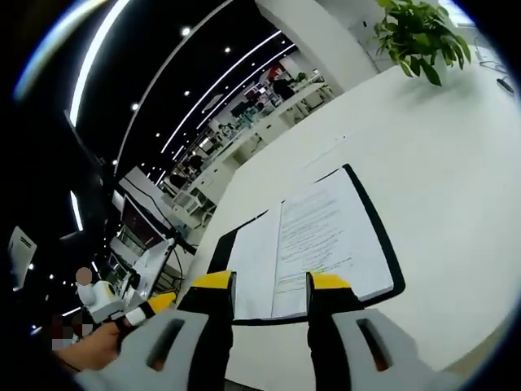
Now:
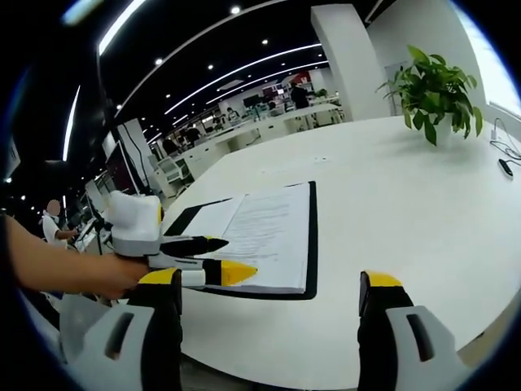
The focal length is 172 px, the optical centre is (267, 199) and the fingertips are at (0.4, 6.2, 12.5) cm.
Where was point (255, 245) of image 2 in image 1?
[319, 256]
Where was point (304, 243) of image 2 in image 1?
[372, 237]
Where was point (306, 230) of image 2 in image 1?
[368, 222]
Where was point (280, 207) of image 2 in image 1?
[327, 204]
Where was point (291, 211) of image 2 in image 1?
[341, 205]
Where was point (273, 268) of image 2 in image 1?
[354, 274]
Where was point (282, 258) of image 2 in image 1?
[358, 260]
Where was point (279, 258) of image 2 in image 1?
[354, 262]
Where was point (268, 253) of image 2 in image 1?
[339, 260]
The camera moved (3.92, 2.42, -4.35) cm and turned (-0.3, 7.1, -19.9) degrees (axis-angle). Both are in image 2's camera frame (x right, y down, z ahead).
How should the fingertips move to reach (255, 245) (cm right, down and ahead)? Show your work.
Match in image 1: (319, 256)
Lens distortion: too large to triangulate
Estimated depth ≈ 30.6 cm
Right of the camera ≈ -2.2 cm
Down from the camera ≈ 8.4 cm
Offset = (right, down, depth) − fingertips = (-2.2, 8.4, 30.6) − (0.4, 6.2, 12.5) = (-2.6, 2.2, 18.1) cm
Between the fingers? no
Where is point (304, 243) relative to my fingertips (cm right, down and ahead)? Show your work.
Match in image 1: (372, 237)
Lens distortion: too large to triangulate
Estimated depth ≈ 27.0 cm
Right of the camera ≈ 6.0 cm
Down from the camera ≈ 7.2 cm
Offset = (right, down, depth) − fingertips = (6.0, 7.2, 27.0) − (0.4, 6.2, 12.5) = (5.6, 1.0, 14.5) cm
Between the fingers? no
